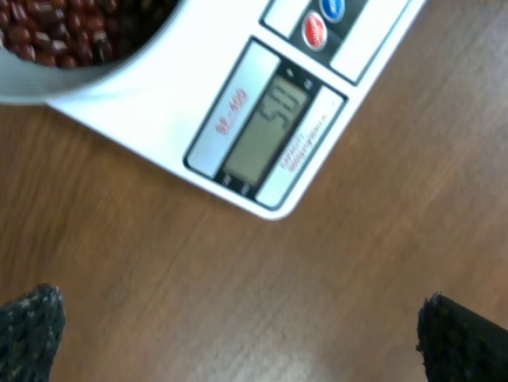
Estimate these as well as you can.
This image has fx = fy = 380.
**Question:** If I'm the end effector, what's the offset to the display at pixel (283, 105) from my fingertips in mm? A rough figure will do. Answer in a sentence.
**Answer:** Expressed in the hand's own frame, the displacement to the display at pixel (283, 105) is 17 mm to the right, 23 mm up and 107 mm forward.

